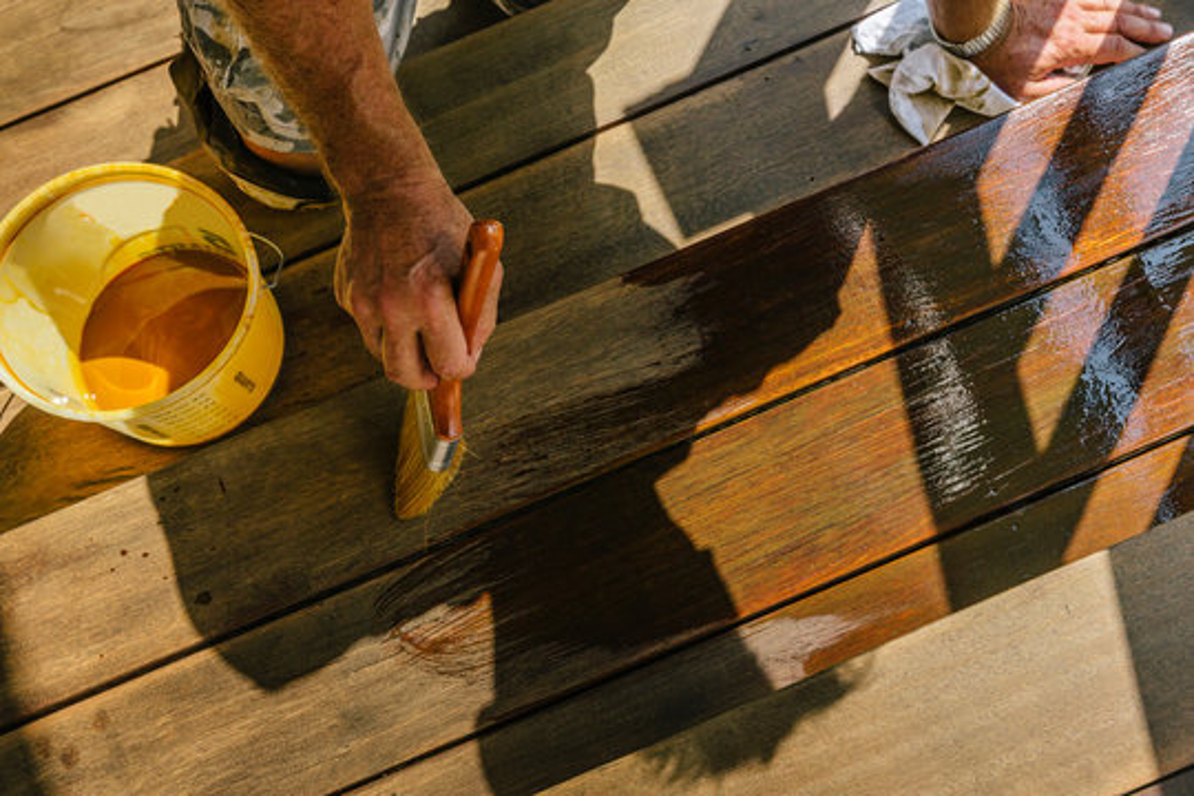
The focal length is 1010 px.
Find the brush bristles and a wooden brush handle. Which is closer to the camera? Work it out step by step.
Brush bristles: at (416, 472), depth ≈ 73.1 cm
Wooden brush handle: at (469, 317), depth ≈ 60.8 cm
Compare the depths: 60.8 < 73.1
Answer: wooden brush handle
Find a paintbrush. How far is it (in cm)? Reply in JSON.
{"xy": [443, 401], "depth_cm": 64.6}
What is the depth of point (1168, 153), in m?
0.803
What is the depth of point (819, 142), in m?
0.847
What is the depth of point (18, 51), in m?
0.927
